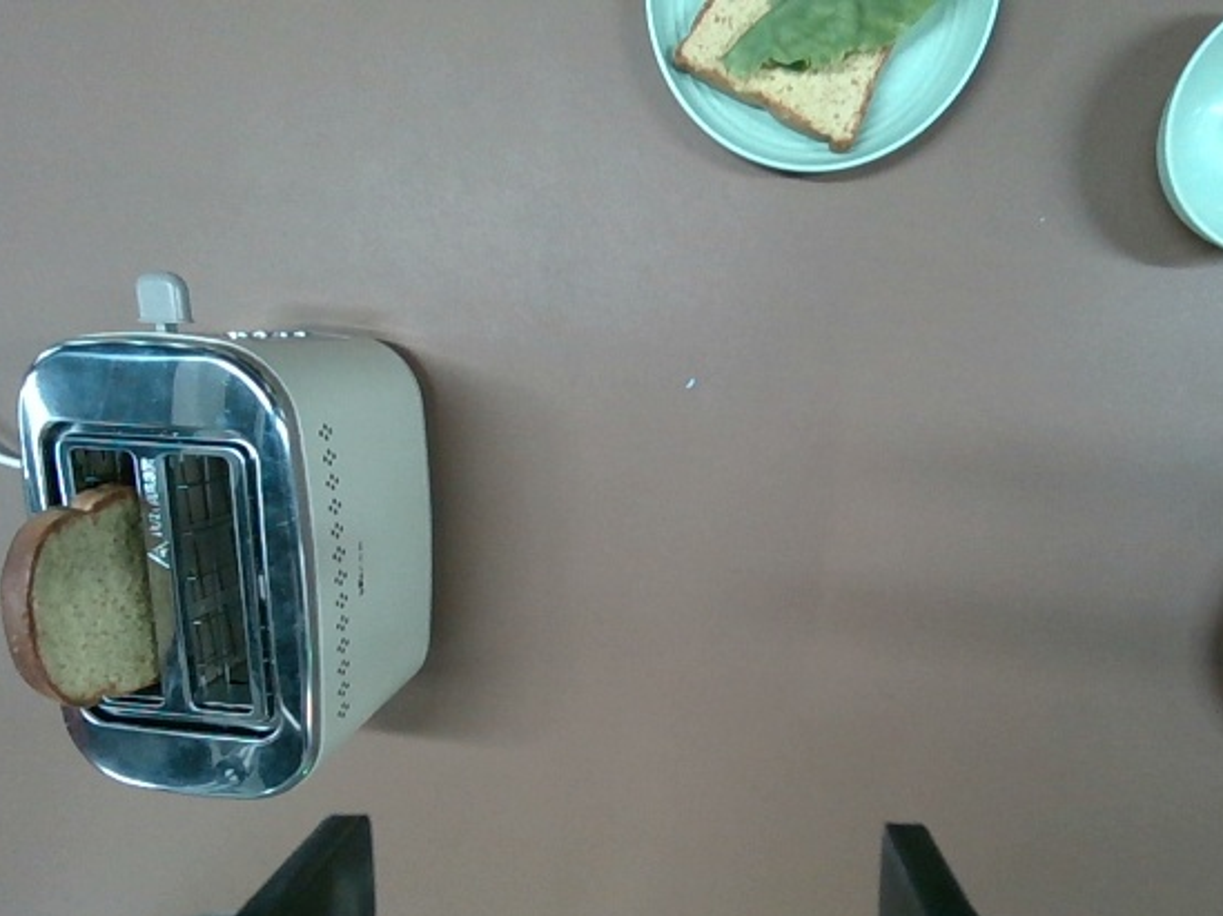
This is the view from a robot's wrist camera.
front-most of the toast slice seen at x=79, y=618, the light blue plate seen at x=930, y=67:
the toast slice
